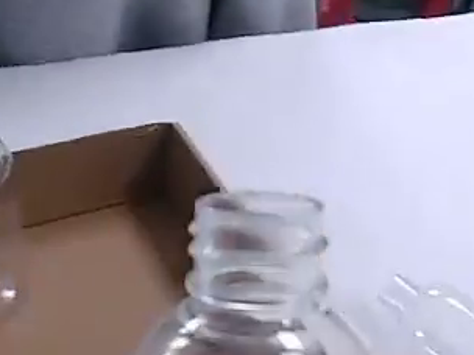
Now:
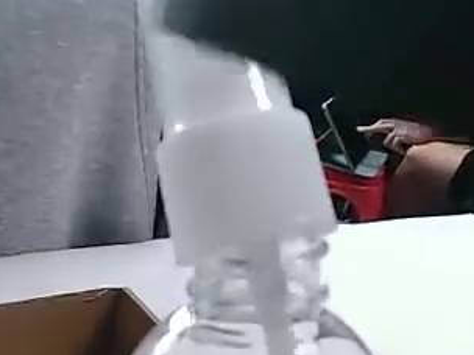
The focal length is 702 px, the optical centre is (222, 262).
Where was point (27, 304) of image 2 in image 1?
[78, 143]
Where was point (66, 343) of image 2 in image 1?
[118, 177]
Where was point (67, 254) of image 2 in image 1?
[118, 59]
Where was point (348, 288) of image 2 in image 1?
[408, 104]
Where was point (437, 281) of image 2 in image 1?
out of view
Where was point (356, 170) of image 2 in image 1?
out of view
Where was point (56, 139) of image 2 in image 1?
out of view
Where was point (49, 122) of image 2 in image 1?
out of view
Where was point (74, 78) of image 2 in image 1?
out of view
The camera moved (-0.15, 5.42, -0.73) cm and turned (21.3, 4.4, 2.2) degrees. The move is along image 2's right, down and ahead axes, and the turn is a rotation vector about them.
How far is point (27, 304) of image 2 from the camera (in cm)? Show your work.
Match in image 1: (78, 143)
Lens distortion: small
With the camera's turn undone = (78, 143) rotated by (-21.3, -4.4, -2.2) degrees = (19, 414)
Shift in y = 414 − 304 = 110 px
Pixels from centre = 414 − 262 = 152 px
Depth = (focal length × move down − pixels from centre × move ahead) / shift = (702 × 5.42 − 152 × (-0.73)) / 110 = (3804.84 − (-110.96)) / 110 = 3915.8 / 110 = 35.6 cm
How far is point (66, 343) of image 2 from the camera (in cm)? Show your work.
Match in image 1: (118, 177)
Lens distortion: small
With the camera's turn undone = (118, 177) rotated by (-21.3, -4.4, -2.2) degrees = (60, 448)
Shift in y = 448 − 343 = 105 px
Pixels from centre = 448 − 262 = 186 px
Depth = (focal length × move down − pixels from centre × move ahead) / shift = (702 × 5.42 − 186 × (-0.73)) / 105 = (3804.84 − (-135.78)) / 105 = 3940.62 / 105 = 37.5 cm
